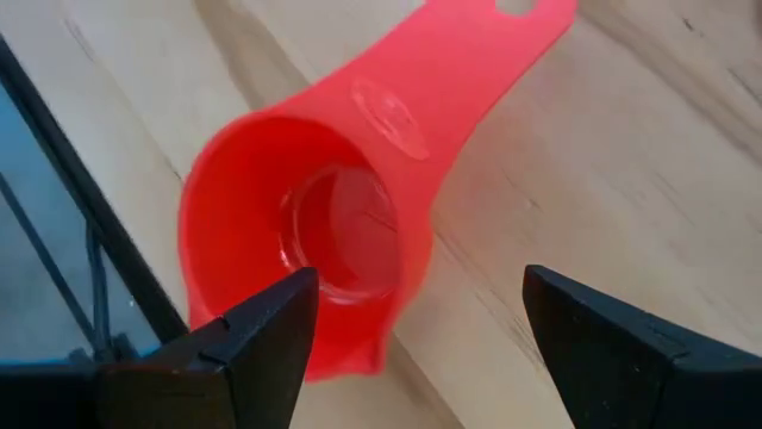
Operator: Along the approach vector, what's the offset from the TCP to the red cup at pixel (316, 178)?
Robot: 0.05 m forward.
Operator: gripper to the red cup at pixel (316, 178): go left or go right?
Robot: It's left for the red cup at pixel (316, 178).
